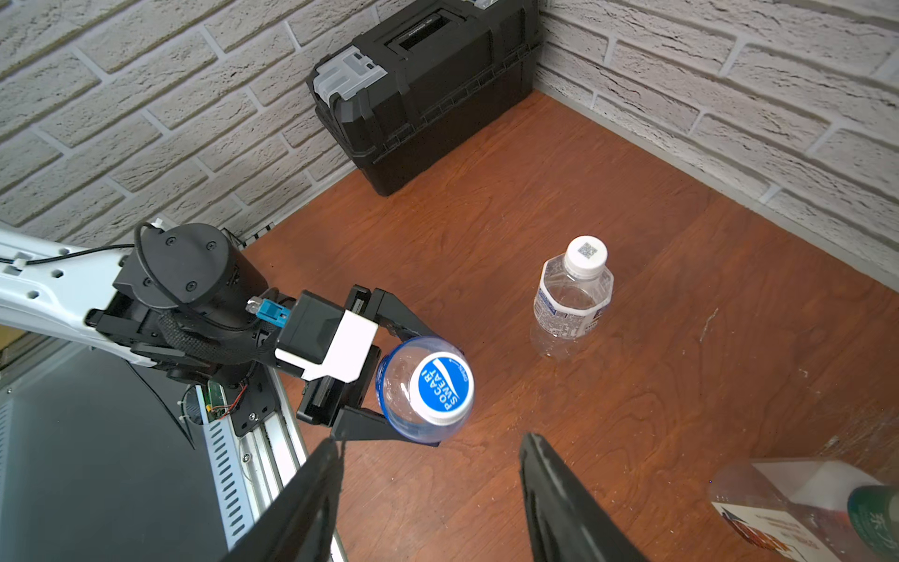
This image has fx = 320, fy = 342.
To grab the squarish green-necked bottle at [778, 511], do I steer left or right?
Right.
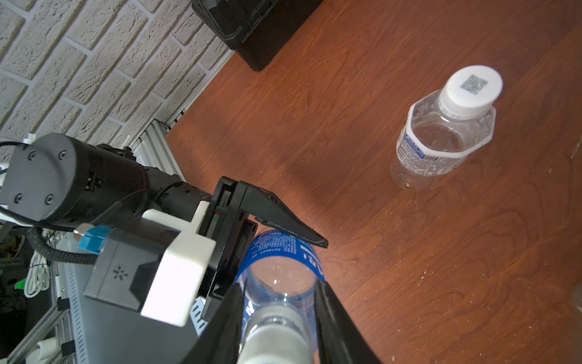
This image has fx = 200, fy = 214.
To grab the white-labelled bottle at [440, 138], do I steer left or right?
Right.
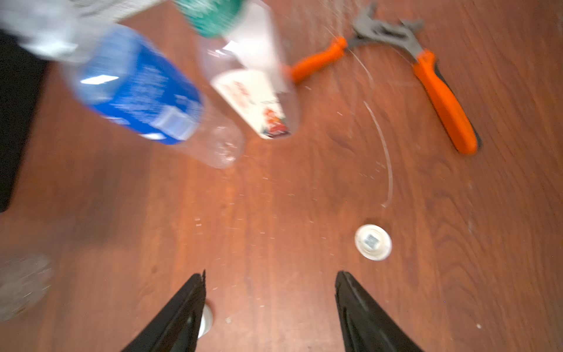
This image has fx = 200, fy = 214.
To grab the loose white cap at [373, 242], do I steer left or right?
Right.
